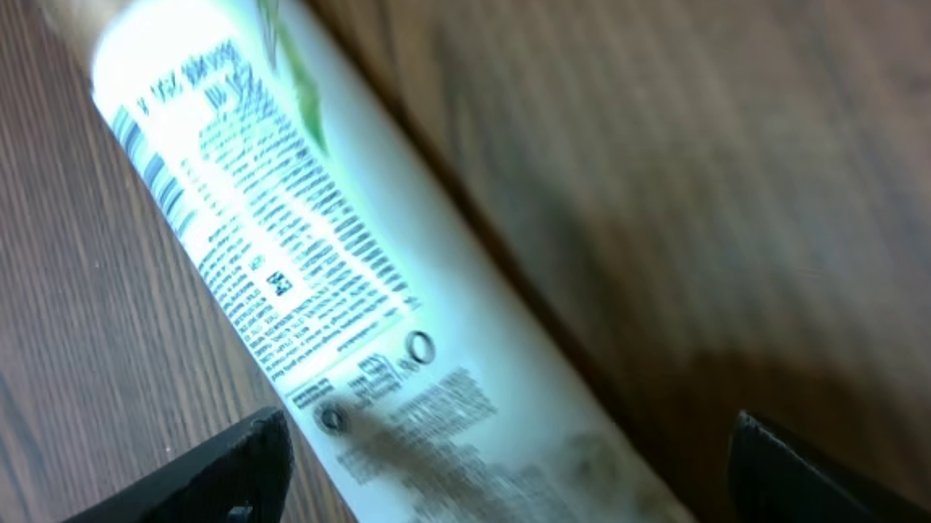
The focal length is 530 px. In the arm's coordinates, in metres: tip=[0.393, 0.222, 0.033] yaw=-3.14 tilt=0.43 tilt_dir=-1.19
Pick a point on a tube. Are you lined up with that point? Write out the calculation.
Tube: pixel (470, 444)
Going straight down, the gripper lands at: (507, 433)
Offset right in the picture ≈ -0.007 m
Offset up in the picture ≈ -0.002 m
Picture right, in the arm's axes = (cos(yaw), sin(yaw)) = (cos(-3.14), sin(-3.14)) = (-1.000, -0.002)
Picture up, in the arm's axes = (-sin(yaw), cos(yaw)) = (0.002, -1.000)
Move = offset right · picture right + offset up · picture up = -0.007 · (-1.000, -0.002) + (-0.002) · (0.002, -1.000) = (0.007, 0.002) m
Target = tip + move = (0.393, 0.222) + (0.007, 0.002) = (0.400, 0.224) m
Distance to move = √(0.007² + 0.002²) = 0.007 m
Lined up (within 0.02 m)? 0.007 < 0.02, so yes
